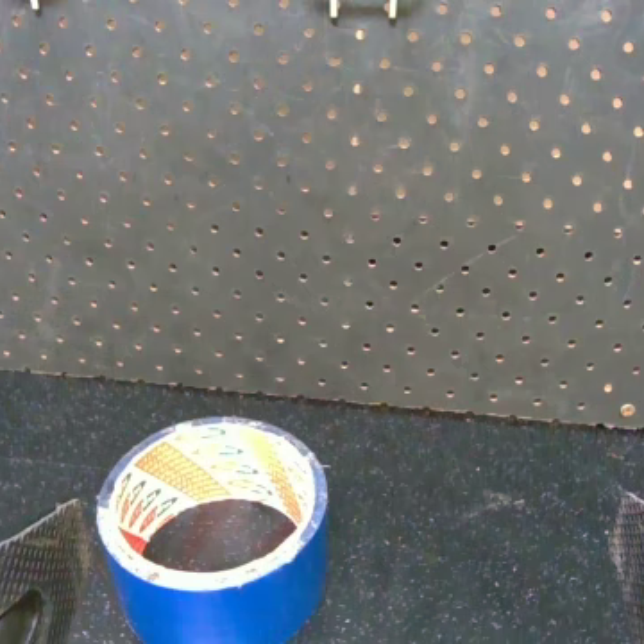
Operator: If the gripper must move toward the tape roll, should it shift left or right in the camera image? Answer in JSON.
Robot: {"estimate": "left"}
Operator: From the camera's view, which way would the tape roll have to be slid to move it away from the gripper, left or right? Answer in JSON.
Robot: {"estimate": "left"}
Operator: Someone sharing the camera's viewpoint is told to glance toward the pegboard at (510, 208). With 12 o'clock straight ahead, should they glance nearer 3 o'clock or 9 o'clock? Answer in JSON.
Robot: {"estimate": "3 o'clock"}
